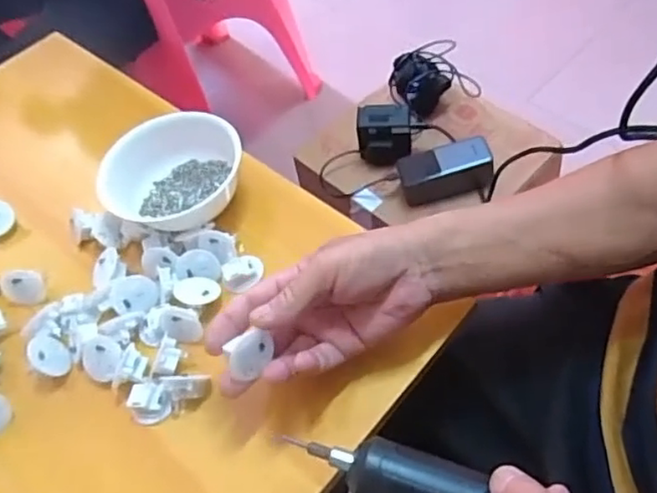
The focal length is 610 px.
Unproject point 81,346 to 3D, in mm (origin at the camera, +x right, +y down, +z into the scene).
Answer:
(-175, 72, 494)

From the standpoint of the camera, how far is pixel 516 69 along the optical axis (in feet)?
5.28

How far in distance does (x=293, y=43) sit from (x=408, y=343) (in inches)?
36.59

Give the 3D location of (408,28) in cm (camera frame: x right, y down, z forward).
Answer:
(23.2, -62.1, 170.2)

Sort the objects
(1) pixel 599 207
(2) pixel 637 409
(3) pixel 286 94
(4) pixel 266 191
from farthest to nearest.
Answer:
(3) pixel 286 94
(4) pixel 266 191
(2) pixel 637 409
(1) pixel 599 207

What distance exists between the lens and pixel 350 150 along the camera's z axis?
3.000ft

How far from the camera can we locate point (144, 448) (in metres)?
0.46

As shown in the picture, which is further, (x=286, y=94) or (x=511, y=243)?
(x=286, y=94)

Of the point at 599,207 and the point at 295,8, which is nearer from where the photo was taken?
the point at 599,207

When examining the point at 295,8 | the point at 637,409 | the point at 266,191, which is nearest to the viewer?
the point at 637,409

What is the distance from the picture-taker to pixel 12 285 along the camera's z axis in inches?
20.96

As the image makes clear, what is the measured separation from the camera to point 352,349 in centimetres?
42.6

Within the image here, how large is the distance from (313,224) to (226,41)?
1.13 metres

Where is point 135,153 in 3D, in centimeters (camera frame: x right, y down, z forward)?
(-16.3, -8.2, 57.0)

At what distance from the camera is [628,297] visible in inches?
18.83

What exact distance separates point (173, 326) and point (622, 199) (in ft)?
1.10

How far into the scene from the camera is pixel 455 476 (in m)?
0.34

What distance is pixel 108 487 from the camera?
17.86 inches

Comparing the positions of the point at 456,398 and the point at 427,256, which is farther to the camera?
the point at 456,398

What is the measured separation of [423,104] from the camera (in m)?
0.93

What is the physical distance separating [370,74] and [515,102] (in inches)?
17.66

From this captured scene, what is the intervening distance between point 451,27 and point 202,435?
147.1 cm

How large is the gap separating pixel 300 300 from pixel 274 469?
0.12 metres
